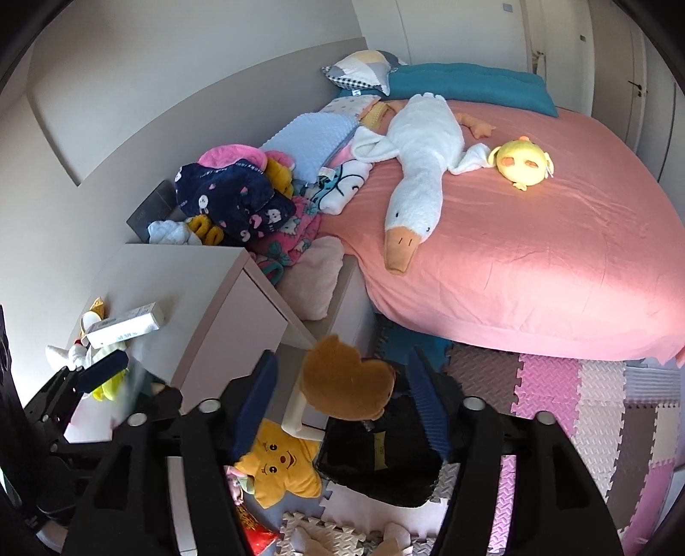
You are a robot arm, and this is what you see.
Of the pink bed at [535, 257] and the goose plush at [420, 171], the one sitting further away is the goose plush.
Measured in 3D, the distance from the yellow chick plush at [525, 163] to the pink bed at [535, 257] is 32 cm.
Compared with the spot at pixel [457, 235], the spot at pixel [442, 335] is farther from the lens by 24 cm.
